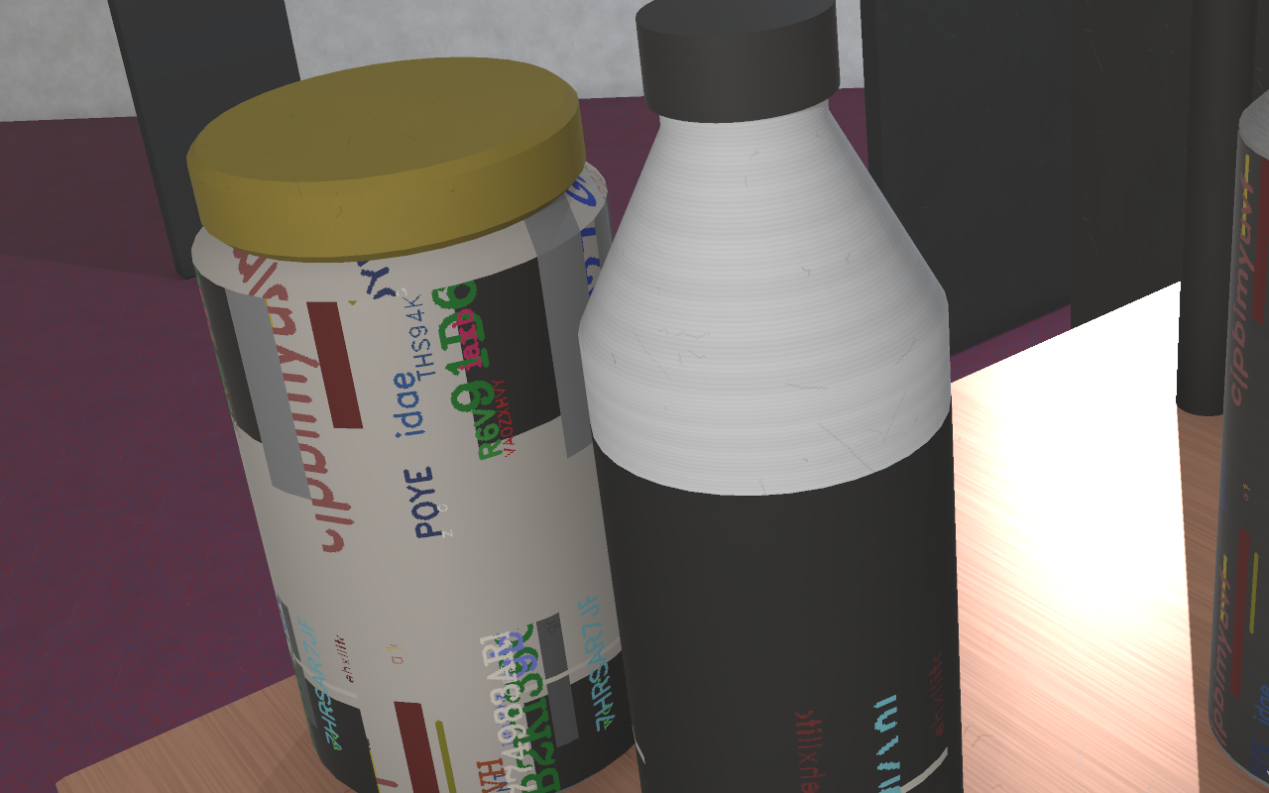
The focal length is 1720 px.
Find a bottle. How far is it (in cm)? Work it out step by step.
Location: (772, 430)
Edges: (588, 403), (950, 392)
Size in pixels = √((950 − 588)² + (403 − 392)²) = 362 px
Actual size ≈ 5.8 cm
Distance from the camera = focal length × actual size ÷ size in pixels = 1720 × 5.8 ÷ 362 = 27.6 cm
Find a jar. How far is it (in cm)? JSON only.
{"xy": [421, 414], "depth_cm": 30.6}
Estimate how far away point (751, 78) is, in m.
0.25
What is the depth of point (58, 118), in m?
4.22
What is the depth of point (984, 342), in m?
2.60
